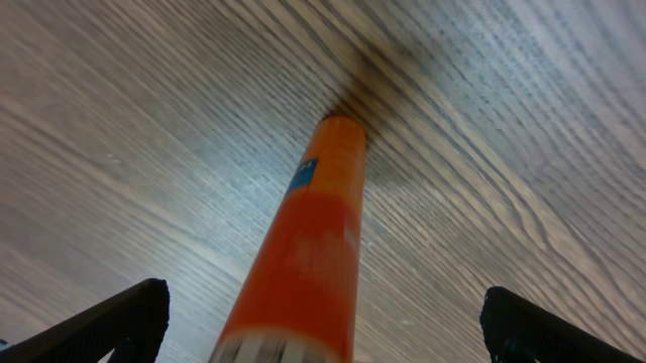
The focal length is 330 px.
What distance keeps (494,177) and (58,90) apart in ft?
0.77

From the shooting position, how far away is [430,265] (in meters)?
0.20

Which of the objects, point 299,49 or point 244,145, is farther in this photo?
point 244,145

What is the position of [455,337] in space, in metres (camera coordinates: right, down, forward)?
(0.089, 0.106, 0.222)

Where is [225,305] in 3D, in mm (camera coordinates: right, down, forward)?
(-73, 90, 240)

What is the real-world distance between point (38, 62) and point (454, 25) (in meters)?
0.20

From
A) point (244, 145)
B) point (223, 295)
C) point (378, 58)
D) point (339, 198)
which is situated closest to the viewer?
point (339, 198)

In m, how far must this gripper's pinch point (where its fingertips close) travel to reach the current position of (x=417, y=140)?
0.10

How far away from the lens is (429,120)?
0.15 metres

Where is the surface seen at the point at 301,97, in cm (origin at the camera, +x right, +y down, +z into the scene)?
(-1.1, -4.1, 15.8)

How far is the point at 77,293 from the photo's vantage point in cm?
25.9

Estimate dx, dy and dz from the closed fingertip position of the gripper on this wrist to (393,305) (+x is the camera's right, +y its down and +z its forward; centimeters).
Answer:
(4.6, 4.7, 12.0)

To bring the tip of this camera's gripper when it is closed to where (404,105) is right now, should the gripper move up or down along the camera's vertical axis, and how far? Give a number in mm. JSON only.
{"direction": "up", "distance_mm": 70}

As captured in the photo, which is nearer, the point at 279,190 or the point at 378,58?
the point at 378,58

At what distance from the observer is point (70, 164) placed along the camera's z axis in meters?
0.20

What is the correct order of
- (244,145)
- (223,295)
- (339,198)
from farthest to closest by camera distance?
(223,295) → (244,145) → (339,198)

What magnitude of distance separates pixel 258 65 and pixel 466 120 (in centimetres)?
10.1

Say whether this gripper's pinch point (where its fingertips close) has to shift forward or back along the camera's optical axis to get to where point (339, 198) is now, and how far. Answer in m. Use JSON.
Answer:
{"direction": "forward", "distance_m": 0.019}

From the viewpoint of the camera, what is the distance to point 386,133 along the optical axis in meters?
0.16

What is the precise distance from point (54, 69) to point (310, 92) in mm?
136

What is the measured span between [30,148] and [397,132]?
0.22 meters

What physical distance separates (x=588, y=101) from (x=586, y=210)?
58 mm

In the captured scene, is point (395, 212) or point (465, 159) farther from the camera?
point (395, 212)

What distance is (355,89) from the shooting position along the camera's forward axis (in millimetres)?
153

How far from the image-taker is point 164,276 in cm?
23.5

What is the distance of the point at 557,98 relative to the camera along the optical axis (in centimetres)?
14.2

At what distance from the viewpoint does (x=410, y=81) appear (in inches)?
5.81
